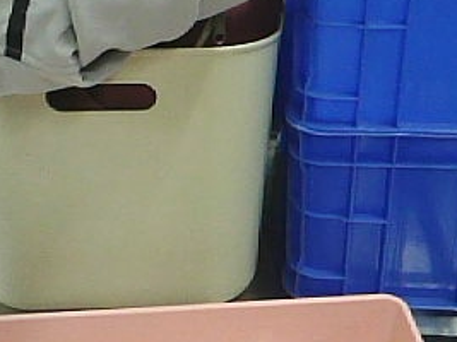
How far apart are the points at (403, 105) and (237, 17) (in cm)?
13.5
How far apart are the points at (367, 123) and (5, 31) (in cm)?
26.9
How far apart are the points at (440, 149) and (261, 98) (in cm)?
13.9
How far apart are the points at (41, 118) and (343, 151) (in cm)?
22.1
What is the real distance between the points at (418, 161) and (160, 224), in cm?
20.0
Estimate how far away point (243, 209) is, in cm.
65.2
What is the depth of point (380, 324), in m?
0.546
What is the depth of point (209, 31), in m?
0.583
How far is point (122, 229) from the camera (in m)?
0.642
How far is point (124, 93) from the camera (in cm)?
60.1
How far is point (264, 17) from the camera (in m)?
0.613
